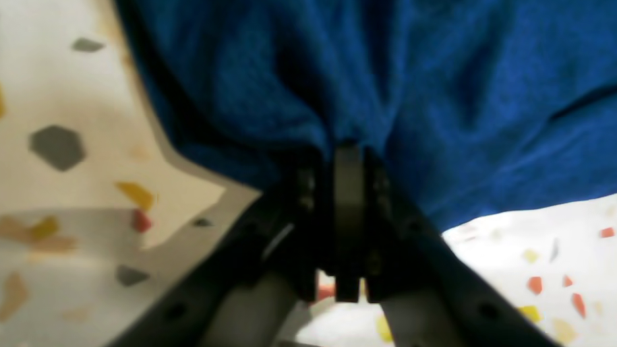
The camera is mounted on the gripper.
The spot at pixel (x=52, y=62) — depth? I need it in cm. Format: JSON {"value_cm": 12}
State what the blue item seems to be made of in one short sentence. It seems to be made of soft fabric.
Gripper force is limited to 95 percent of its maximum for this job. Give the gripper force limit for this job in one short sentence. The gripper force limit is 95 percent of its maximum.
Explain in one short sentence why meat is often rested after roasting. Resting helps the meat hold on to its juices when it is cut.
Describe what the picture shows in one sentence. A dark gripper is close to a crumpled blue cloth lying on a pale surface speckled with grey, yellow, orange and red patches.
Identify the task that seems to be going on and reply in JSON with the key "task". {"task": "gripping or handling a piece of blue cloth"}
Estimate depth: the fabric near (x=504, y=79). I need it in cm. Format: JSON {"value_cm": 13}
